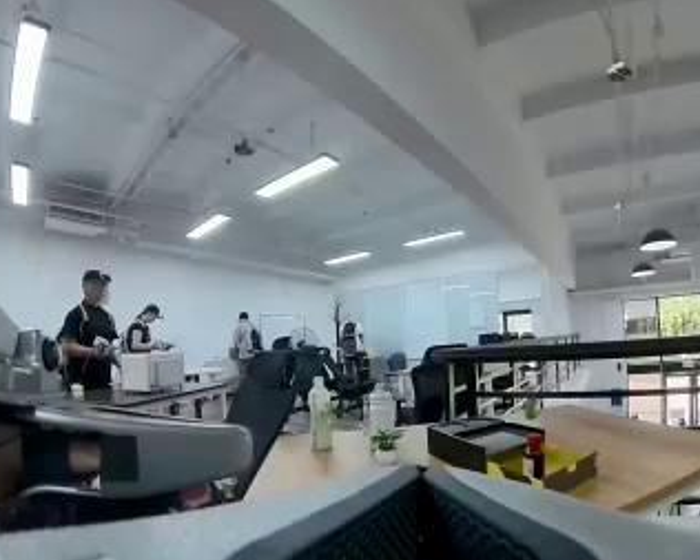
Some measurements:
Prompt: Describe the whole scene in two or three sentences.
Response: This is a large, white-walled indoor workspace with a high ceiling, long light fixtures and several people in the background on the left and in the middle. In front are wooden tabletops holding bottles, a small potted plant and an open black and yellow box, with dark office chairs behind them. Parts of grey equipment fill the left and bottom edges of the view.

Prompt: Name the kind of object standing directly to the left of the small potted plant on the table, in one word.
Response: Bottle

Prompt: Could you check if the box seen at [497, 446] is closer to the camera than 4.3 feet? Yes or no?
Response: Yes

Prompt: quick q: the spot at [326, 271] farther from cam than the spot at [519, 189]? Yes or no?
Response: Yes

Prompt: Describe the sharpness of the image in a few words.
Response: Soft and somewhat blurry

